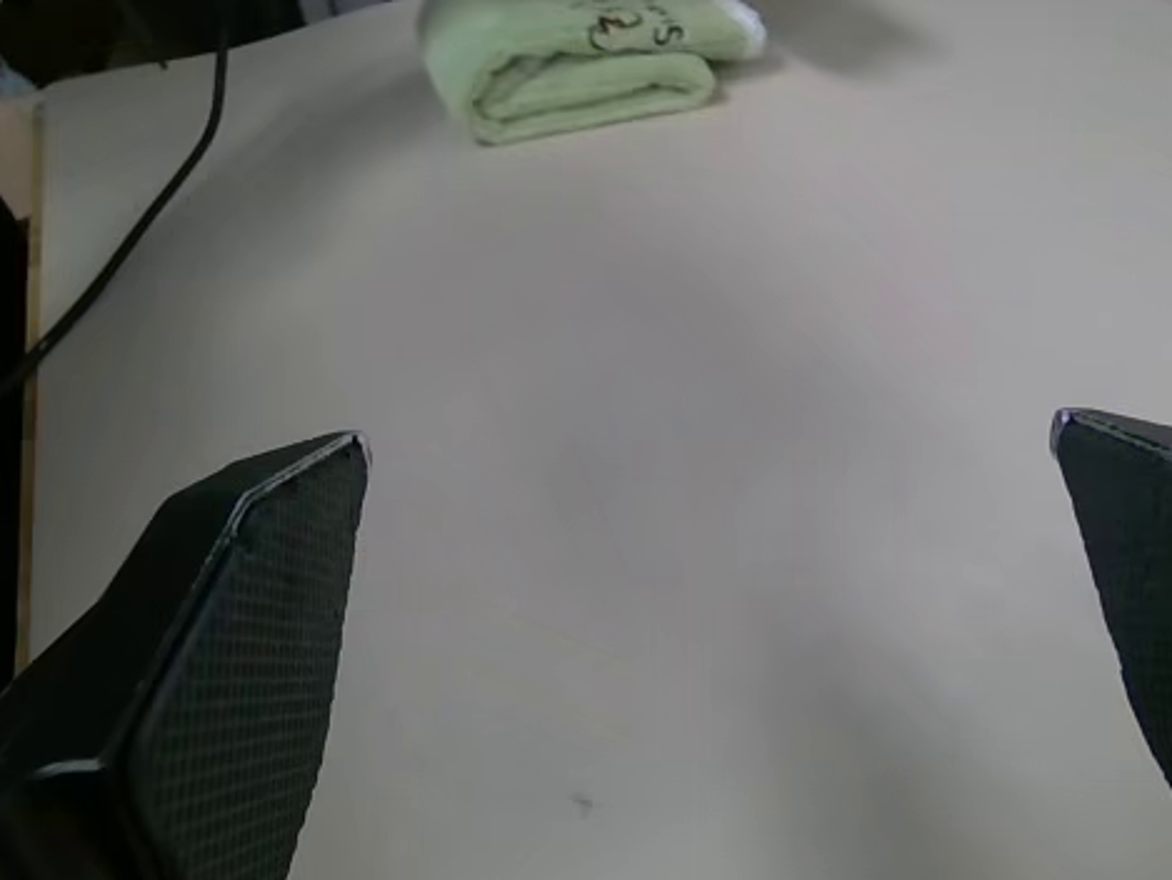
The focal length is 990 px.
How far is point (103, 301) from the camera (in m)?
0.40
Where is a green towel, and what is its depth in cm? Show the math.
Pixel: (568, 38)
Edges: (425, 63), (740, 5)
Apparent size = sqrt((740 - 425)^2 + (63 - 5)^2) = 320 px
Actual size ≈ 15.8 cm
Depth = focal length * actual size / apparent size = 990 * 15.8 / 320 = 48.9 cm
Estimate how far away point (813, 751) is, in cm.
21.1
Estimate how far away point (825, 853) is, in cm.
19.4
